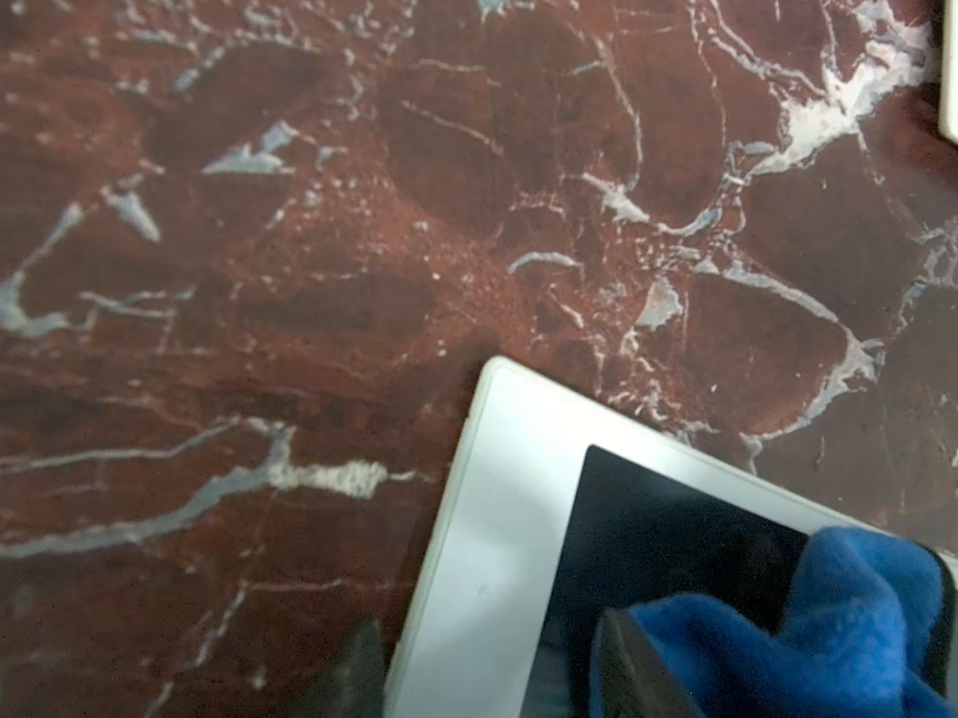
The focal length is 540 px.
Question: Which direction in the image should the blue cloth at pixel x=818, y=704 move to be in line with the gripper? Say right or left.
Answer: Left

Question: With the white-framed tablet at pixel x=574, y=491 as the goal, is the required motion of the blue cloth at pixel x=818, y=704 to the left or to the right in the image?
Answer: Left

Question: If the gripper travels 10 millimeters the way it's pointing, do its fingertips pass the point level with the white-framed tablet at pixel x=574, y=491? Answer yes or no.
Answer: No

